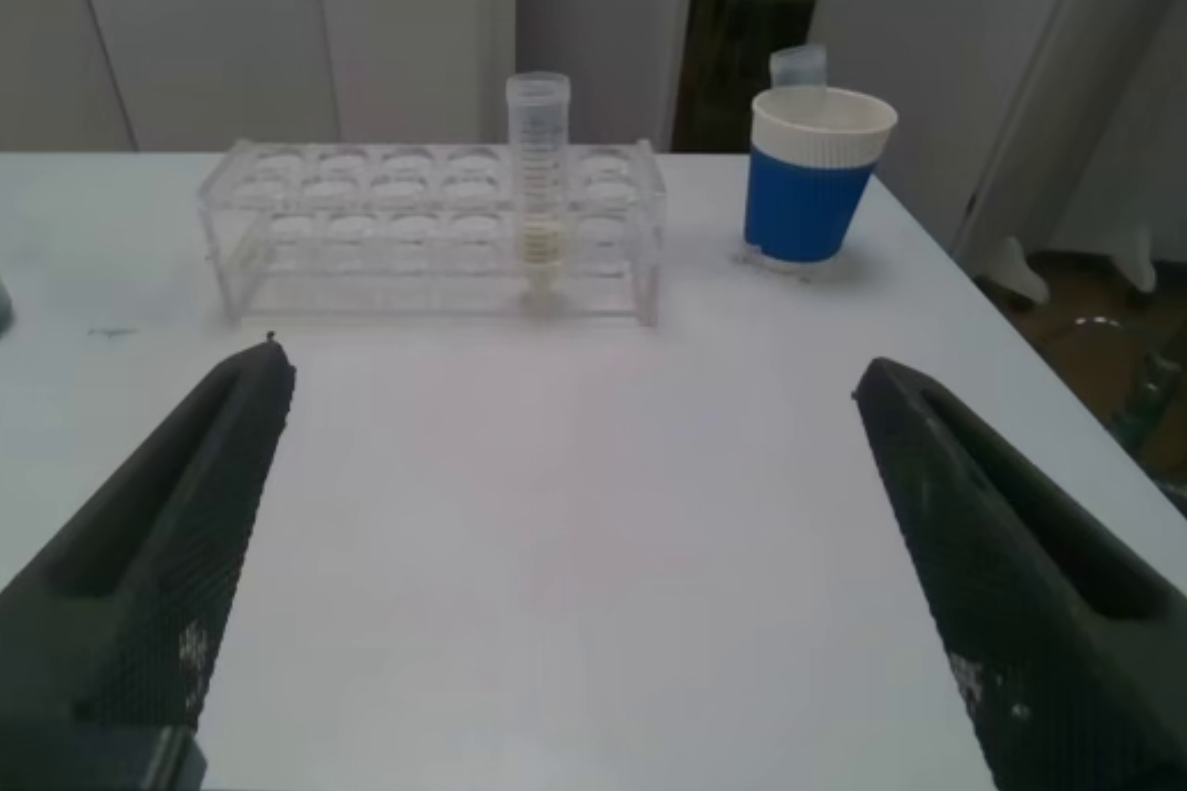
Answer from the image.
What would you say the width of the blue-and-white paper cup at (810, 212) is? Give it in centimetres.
6.2 centimetres

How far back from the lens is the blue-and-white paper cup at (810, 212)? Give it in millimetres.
428 millimetres

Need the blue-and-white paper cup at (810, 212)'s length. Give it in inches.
4.0 inches

